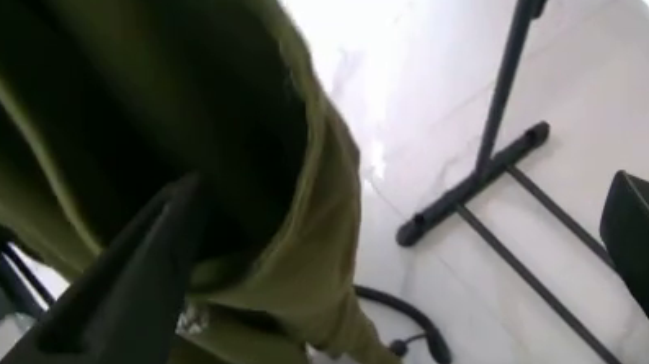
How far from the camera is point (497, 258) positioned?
3.289 ft

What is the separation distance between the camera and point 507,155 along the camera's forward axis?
1071 mm

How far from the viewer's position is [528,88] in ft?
3.885

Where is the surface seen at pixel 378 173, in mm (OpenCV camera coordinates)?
(117, -17, 1118)

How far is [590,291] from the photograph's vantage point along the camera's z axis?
0.951 m

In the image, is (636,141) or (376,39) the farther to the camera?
(376,39)

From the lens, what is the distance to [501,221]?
1037 mm

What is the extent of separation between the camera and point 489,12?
4.248 feet

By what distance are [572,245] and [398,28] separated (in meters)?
0.661

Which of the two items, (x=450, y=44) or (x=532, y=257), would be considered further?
(x=450, y=44)

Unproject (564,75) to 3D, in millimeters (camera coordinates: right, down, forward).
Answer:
(558, -247, 1190)

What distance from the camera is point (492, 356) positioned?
921mm

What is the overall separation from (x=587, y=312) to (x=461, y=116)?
0.487 metres

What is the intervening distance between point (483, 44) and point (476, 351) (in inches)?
28.44

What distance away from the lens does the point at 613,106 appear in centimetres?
113.6

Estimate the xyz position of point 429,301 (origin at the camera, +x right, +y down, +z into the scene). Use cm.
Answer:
(19.9, 22.6, 98.1)

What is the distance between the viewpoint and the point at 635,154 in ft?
3.531

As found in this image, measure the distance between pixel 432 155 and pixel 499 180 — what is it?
0.493 ft

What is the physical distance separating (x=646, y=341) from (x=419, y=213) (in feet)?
1.562

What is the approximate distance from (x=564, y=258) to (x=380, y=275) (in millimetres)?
362
